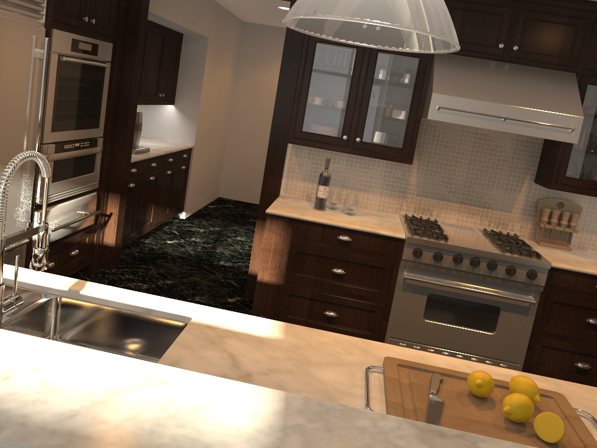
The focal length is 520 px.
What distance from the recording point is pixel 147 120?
241 inches

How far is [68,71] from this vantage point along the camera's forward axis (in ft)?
10.8

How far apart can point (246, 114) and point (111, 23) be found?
387cm

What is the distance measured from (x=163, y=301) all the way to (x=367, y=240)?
6.17 ft

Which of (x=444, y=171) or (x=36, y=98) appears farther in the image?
(x=444, y=171)

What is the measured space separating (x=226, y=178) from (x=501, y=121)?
512cm

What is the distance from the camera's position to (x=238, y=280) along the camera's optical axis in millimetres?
4686

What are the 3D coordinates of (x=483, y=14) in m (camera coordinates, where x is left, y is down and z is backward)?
(-1.24, -1.40, -3.36)

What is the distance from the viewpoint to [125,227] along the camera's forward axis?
15.5ft

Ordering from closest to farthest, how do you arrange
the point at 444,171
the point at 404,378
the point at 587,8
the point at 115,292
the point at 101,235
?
the point at 404,378, the point at 115,292, the point at 587,8, the point at 444,171, the point at 101,235

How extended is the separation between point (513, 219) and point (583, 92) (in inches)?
40.6

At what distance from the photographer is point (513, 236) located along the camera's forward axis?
12.5 feet

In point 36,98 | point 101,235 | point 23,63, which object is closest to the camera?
point 23,63

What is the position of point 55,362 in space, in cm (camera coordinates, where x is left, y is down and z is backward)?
(48, 27, -106)

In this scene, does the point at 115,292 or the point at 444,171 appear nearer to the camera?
the point at 115,292

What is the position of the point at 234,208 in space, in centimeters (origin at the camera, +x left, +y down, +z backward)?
(90, -22, -729)

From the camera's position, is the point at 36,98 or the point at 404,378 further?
the point at 36,98

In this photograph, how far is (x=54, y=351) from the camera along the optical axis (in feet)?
3.60

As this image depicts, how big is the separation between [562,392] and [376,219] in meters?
2.14

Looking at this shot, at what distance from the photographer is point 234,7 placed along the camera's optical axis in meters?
6.05

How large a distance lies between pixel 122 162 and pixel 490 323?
9.86 feet

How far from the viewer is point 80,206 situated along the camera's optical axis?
381 cm

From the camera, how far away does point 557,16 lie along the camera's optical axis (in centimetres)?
330
